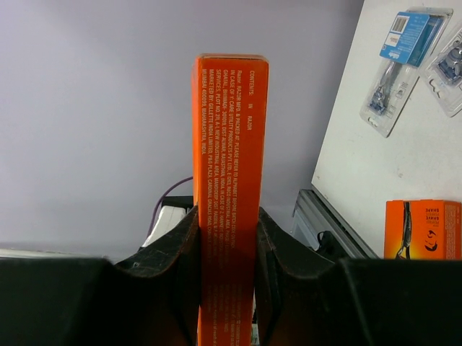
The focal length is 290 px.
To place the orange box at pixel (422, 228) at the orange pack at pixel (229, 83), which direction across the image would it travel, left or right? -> left
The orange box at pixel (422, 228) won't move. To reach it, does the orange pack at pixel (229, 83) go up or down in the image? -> down
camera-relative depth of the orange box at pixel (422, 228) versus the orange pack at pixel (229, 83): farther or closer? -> farther
